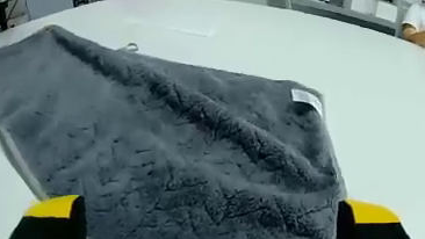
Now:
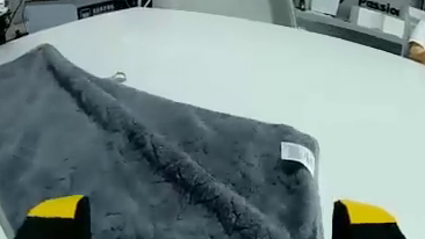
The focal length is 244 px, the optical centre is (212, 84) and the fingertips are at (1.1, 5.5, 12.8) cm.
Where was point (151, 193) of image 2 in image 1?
[176, 133]
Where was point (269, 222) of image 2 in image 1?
[290, 150]
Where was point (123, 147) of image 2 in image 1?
[145, 99]
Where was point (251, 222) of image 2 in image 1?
[274, 148]
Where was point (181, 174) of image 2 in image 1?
[206, 113]
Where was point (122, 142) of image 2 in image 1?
[144, 94]
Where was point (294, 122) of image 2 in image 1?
[298, 80]
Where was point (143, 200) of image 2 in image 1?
[170, 138]
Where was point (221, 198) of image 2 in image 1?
[244, 131]
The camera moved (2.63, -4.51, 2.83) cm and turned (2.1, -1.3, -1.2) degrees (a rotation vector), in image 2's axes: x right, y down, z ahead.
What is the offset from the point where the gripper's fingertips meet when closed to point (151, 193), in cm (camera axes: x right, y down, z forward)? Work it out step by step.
Same point in image 1: (176, 133)
Lens distortion: too large to triangulate
Depth ≈ 20.3 cm
Right of the camera ≈ -5.6 cm
Down from the camera ≈ 10.0 cm
Offset = (right, down, depth) − fingertips = (-5.6, 10.0, 20.3) − (1.1, 5.5, 12.8) = (-6.7, 4.5, 7.5) cm
Between the fingers? no
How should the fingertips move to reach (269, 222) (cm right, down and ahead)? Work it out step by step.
Same point in image 1: (290, 150)
Lens distortion: too large to triangulate
Depth ≈ 17.3 cm
Right of the camera ≈ 4.7 cm
Down from the camera ≈ 11.3 cm
Offset = (right, down, depth) − fingertips = (4.7, 11.3, 17.3) − (1.1, 5.5, 12.8) = (3.6, 5.8, 4.5) cm
Between the fingers? no
